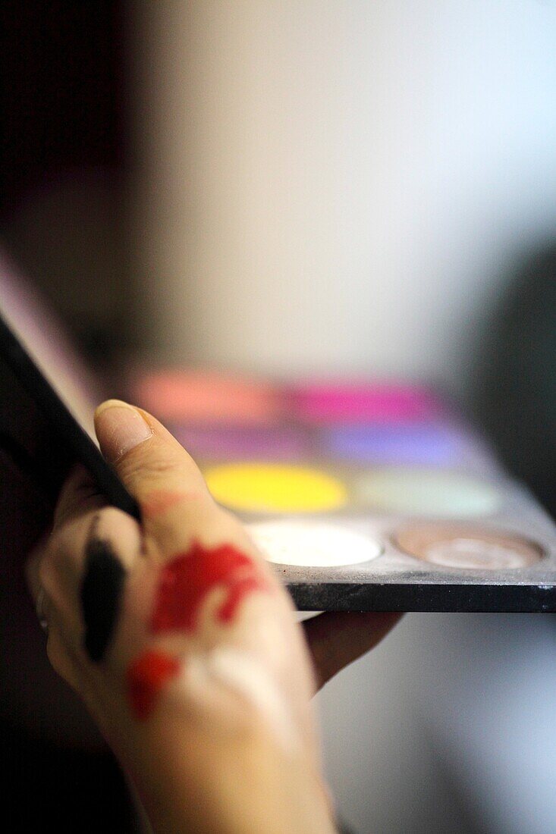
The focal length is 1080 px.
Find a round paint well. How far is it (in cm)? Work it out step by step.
Pixel: (466, 547)
Edges: (395, 539), (541, 556)
Size in pixels = √((541 − 395)² + (556 − 539)²) = 147 px
True size ≈ 4.0 cm
Distance = focal length × true size / size in pixels = 1080 × 4.0 / 147 = 29.4 cm
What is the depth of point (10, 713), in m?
0.33
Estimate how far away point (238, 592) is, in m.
0.22
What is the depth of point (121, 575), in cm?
22.2
